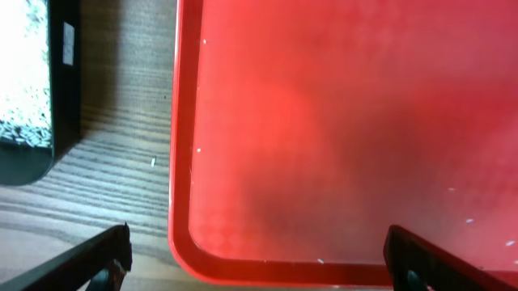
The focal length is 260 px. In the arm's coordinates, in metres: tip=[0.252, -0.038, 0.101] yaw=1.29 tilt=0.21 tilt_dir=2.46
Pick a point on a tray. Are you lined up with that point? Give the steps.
Tray: at (344, 120)
Spot straight below the gripper: (246, 152)
Error right in the image ≈ 0.075 m
Error up in the image ≈ 0.025 m
Image right, in the arm's axes = (cos(yaw), sin(yaw)) = (cos(1.29), sin(1.29)) = (0.277, 0.961)
Image up, in the arm's axes = (-sin(yaw), cos(yaw)) = (-0.961, 0.277)
Move = error right * image right + error up * image up = 0.075 * (0.277, 0.961) + 0.025 * (-0.961, 0.277) = (-0.003, 0.079) m
New position = tip + move = (0.252, -0.038) + (-0.003, 0.079) = (0.249, 0.041) m
Distance to move = sqrt((-0.003)^2 + 0.079^2) = 0.079 m
Lined up (within 0.02 m)? 0.079 >= 0.02, so no
